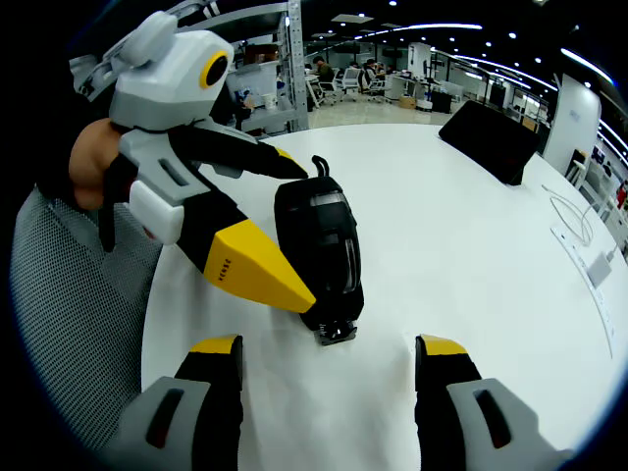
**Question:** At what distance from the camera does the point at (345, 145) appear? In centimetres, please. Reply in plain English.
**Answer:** In camera coordinates, the point at (345, 145) has a depth of 36.2 cm.

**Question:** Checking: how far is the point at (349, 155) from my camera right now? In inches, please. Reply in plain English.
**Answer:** From the lens, the point at (349, 155) is about 13.1 in away.

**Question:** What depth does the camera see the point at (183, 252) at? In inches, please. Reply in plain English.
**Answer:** Seen from the camera, the point at (183, 252) lies at a depth of 8.2 in.

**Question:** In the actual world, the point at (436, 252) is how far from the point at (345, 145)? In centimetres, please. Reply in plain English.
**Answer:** The point at (345, 145) lies at a distance from the point at (436, 252) of about 27.0 cm.

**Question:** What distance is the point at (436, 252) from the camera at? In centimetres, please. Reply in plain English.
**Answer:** The distance from the camera to the point at (436, 252) is 18.3 cm.

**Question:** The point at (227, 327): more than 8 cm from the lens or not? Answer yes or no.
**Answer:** Yes.

